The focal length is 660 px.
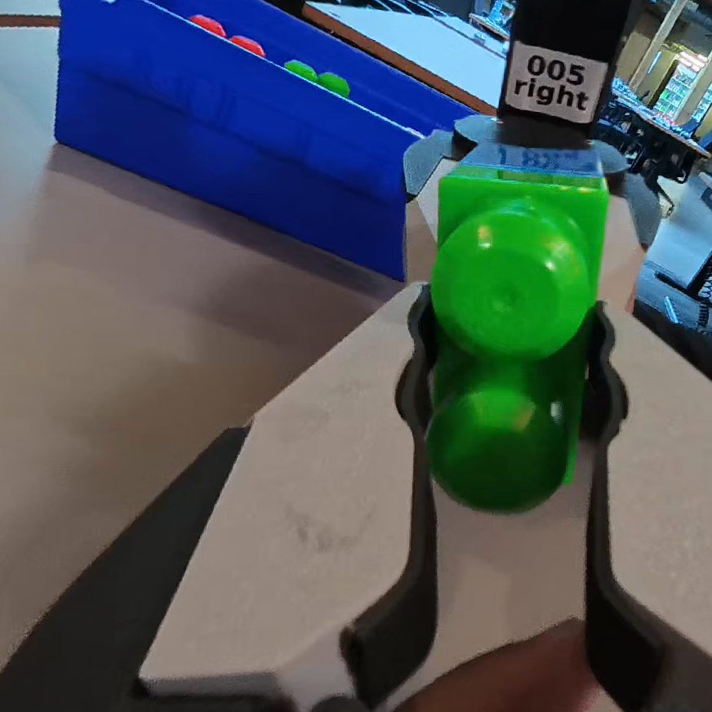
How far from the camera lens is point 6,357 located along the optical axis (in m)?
0.285

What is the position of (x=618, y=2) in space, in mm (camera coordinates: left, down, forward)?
(-99, -133, 230)

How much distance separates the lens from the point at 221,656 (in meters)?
0.070

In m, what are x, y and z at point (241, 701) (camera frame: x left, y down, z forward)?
(0.009, 0.032, 0.066)

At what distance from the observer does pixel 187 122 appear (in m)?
0.431

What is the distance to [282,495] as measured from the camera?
0.088 meters

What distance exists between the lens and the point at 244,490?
0.294ft

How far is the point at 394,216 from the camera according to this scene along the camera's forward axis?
442 mm

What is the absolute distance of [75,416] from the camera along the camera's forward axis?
271 millimetres

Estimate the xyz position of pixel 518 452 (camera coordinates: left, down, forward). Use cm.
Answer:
(-2.9, 1.7, 11.2)

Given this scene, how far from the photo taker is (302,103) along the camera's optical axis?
1.343ft

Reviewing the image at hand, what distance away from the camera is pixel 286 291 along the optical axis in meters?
0.407
